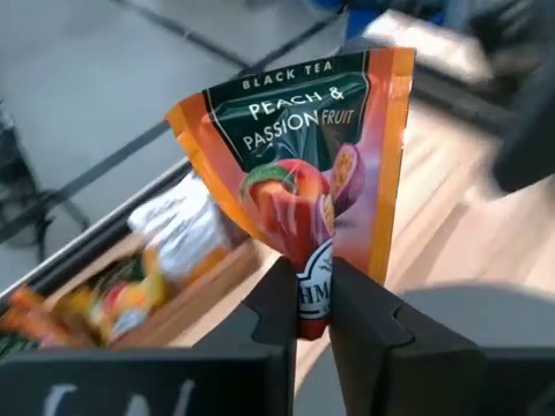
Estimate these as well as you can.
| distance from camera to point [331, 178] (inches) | 3.7 |
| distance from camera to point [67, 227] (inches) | 55.6 |
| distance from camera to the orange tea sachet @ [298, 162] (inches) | 3.6 |
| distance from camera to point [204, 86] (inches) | 75.7 |
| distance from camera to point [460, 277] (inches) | 14.2 |
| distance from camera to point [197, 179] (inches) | 13.3 |
